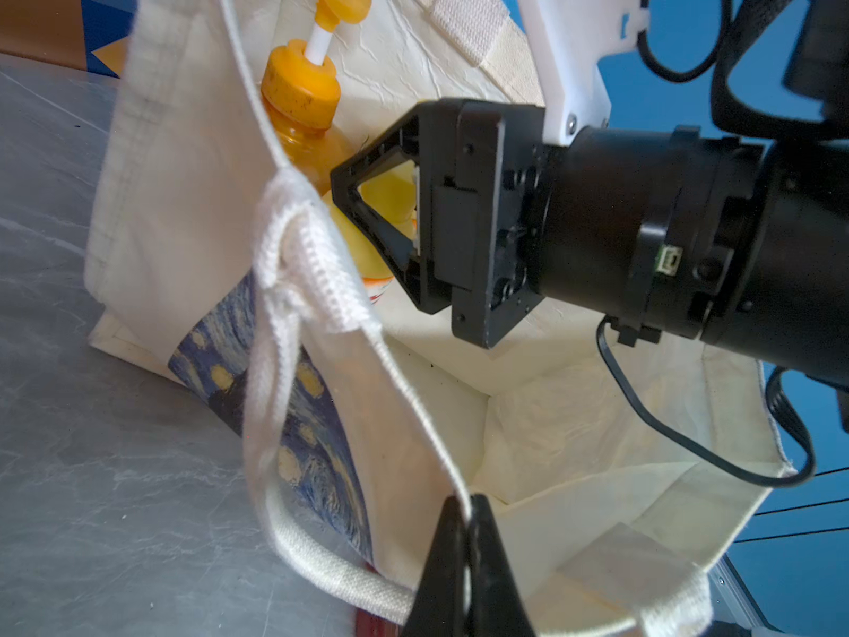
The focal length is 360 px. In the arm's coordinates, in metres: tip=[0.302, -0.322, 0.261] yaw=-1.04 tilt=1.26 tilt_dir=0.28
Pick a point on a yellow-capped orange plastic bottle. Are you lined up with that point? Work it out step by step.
Yellow-capped orange plastic bottle: at (301, 91)
Going straight down, the gripper lands at: (253, 590)
Error right in the picture: about -0.087 m (measured in the arm's xy plane; from this camera angle, the point appears right of the landing spot)
Error up in the picture: about 0.167 m
Picture right, in the arm's axes = (cos(yaw), sin(yaw)) = (cos(-1.04), sin(-1.04)) = (0.506, -0.862)
Picture up, in the arm's axes = (-sin(yaw), cos(yaw)) = (0.862, 0.506)
Move = error right * picture right + error up * picture up = -0.087 * (0.506, -0.862) + 0.167 * (0.862, 0.506) = (0.100, 0.159) m
Target = tip + move = (0.302, -0.322) + (0.100, 0.159) = (0.402, -0.163) m
Distance to move = sqrt(0.100^2 + 0.159^2) = 0.188 m
Lined up (within 0.02 m)? 0.188 >= 0.02, so no
